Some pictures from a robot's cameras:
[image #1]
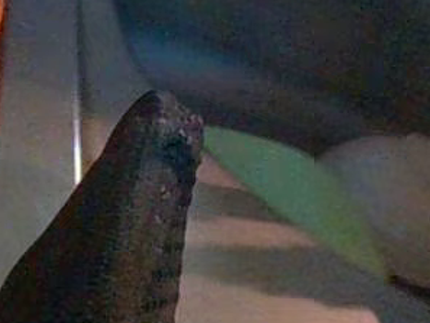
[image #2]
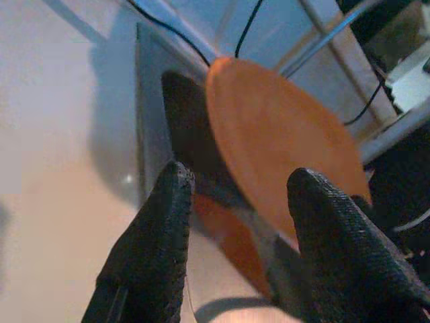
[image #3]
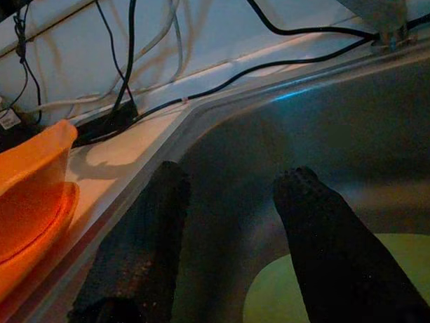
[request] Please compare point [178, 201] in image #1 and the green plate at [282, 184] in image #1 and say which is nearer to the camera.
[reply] That's point [178, 201] in image #1.
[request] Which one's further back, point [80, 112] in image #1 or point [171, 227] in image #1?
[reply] It would be point [80, 112] in image #1.
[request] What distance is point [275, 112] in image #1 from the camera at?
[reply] 51.2cm.
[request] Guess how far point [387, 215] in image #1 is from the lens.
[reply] The camera is 45.5cm from point [387, 215] in image #1.
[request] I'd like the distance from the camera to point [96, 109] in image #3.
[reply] I'd estimate 52.7cm.
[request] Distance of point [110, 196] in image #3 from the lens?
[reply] It's roughly 26.4cm from the lens.
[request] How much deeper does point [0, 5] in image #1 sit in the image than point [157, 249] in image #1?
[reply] 8.8cm more distance.
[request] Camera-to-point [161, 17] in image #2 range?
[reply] 42.4cm.
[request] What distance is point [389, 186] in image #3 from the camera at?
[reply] About 33.7cm.
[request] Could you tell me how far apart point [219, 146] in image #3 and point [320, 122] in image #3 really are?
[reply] approx 12.1cm
